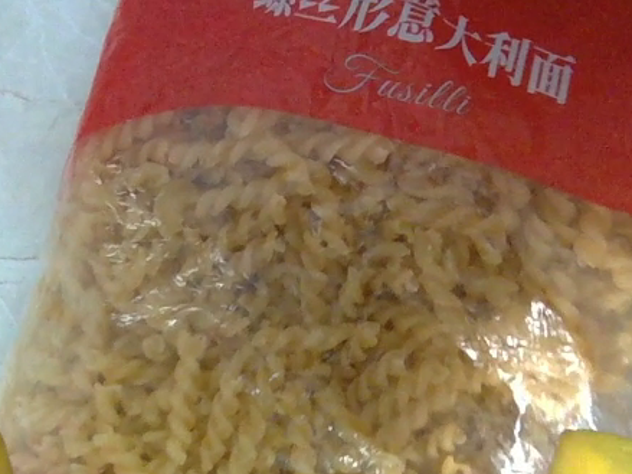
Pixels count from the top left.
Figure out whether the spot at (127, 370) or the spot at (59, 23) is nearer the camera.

The spot at (127, 370)

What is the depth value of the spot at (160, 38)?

135 mm

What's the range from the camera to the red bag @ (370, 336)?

133 mm

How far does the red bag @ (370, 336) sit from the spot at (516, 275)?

35 mm

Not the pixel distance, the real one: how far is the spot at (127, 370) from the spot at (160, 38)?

81 mm

